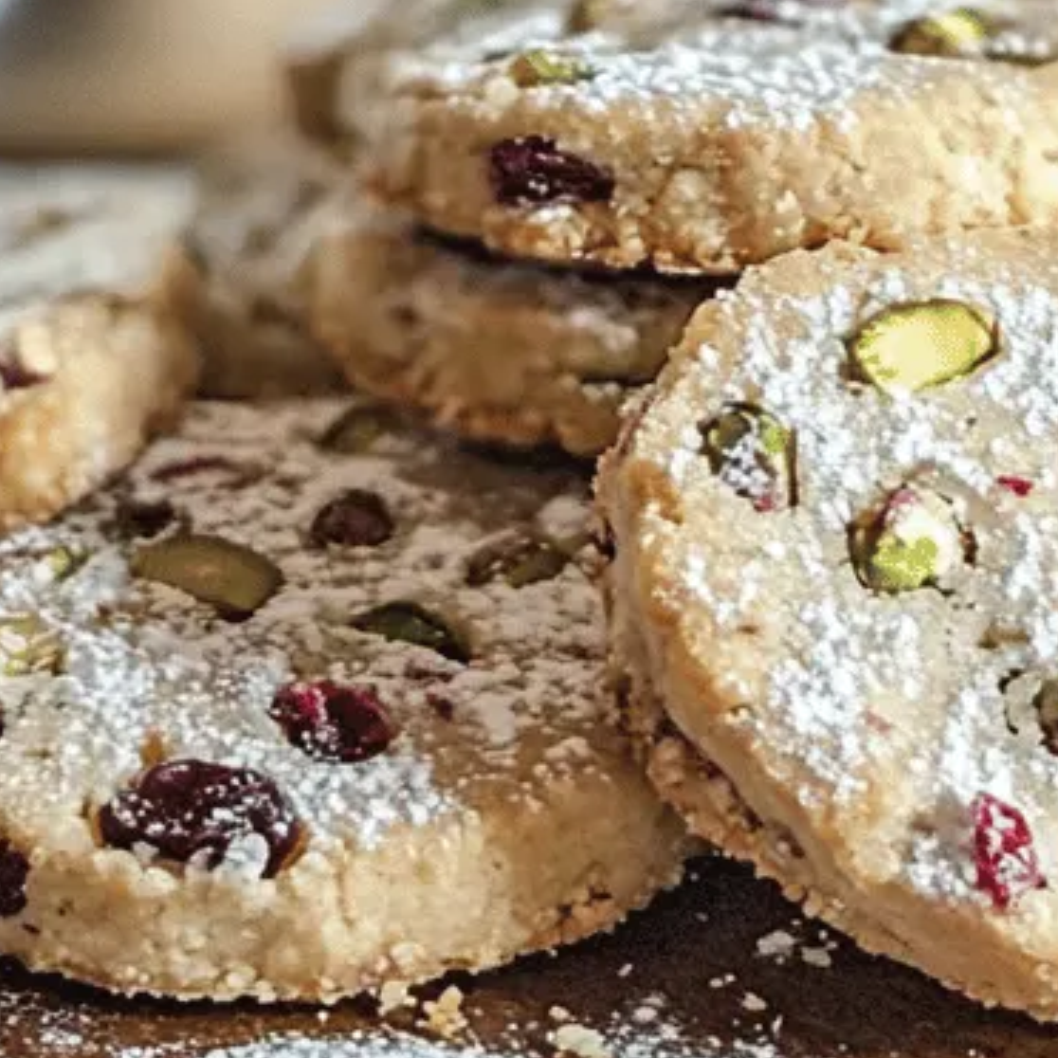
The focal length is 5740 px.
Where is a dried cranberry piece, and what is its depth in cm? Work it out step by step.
Pixel: (203, 814)
Edges: (100, 809), (302, 826)
Apparent size = sqrt((302 - 100)**2 + (826 - 809)**2) = 203 px
Real size ~ 1.3 cm
Distance from the camera = focal length * real size / apparent size = 5740 * 1.3 / 203 = 36.8 cm
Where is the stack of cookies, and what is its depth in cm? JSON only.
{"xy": [806, 527], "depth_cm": 38.3}
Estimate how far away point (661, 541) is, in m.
0.38
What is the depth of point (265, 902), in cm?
37.6
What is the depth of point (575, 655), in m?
0.39
